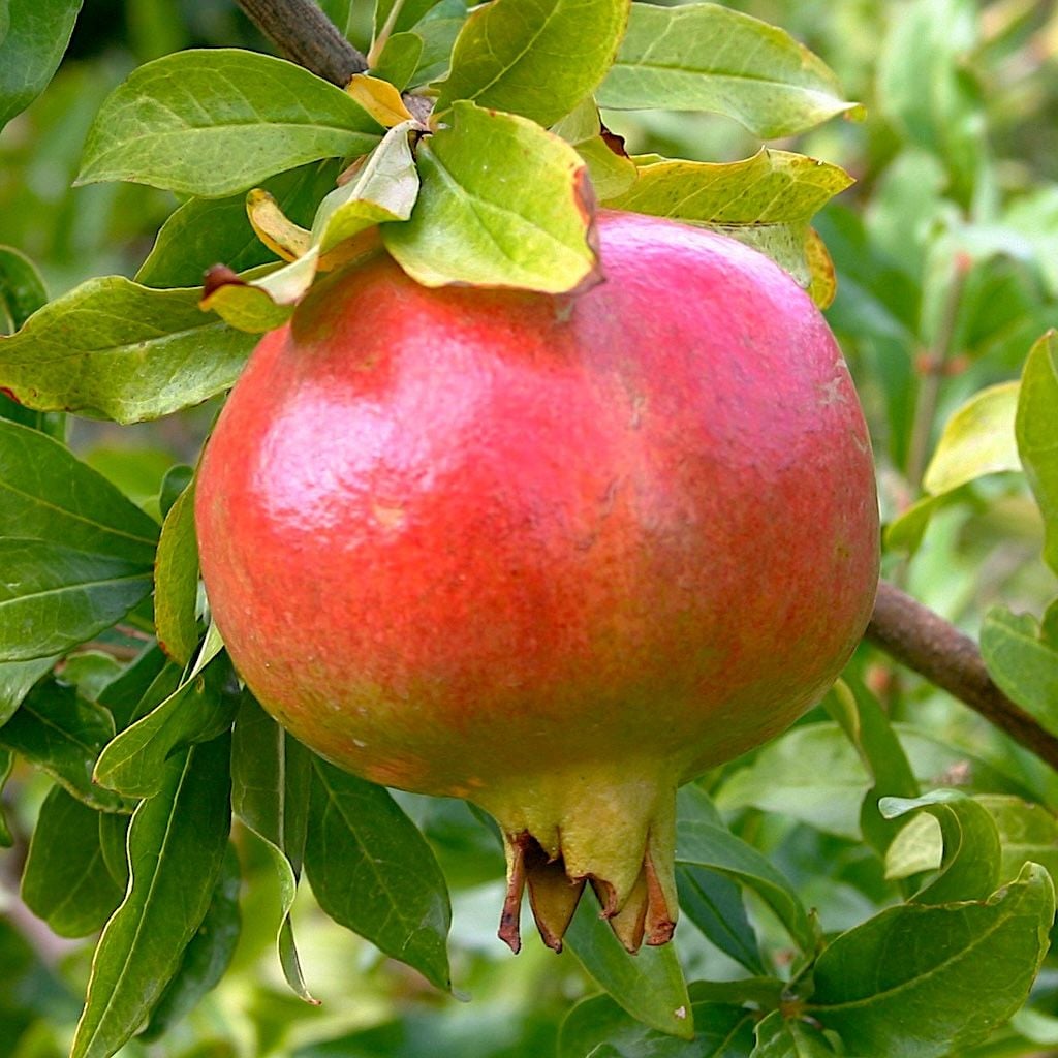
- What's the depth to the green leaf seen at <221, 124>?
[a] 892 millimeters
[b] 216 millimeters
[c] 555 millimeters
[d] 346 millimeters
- [d]
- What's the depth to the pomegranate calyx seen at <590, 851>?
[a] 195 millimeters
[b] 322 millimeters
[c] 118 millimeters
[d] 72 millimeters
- [b]
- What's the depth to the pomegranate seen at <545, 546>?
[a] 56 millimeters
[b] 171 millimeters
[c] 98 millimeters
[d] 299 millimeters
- [d]
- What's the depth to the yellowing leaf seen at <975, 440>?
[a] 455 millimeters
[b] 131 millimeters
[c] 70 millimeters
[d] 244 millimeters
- [a]
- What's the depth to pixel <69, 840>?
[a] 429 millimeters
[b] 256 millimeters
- [a]
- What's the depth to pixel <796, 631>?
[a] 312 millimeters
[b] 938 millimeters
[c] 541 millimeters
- [a]
